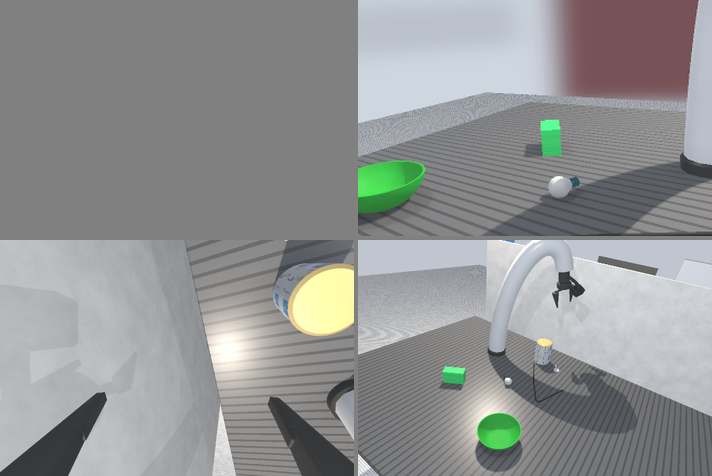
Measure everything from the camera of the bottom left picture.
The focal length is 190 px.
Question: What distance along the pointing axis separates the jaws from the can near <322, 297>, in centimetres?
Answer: 13.2 centimetres forward.

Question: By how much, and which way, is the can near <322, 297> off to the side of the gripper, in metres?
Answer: I'd say 0.139 metres right.

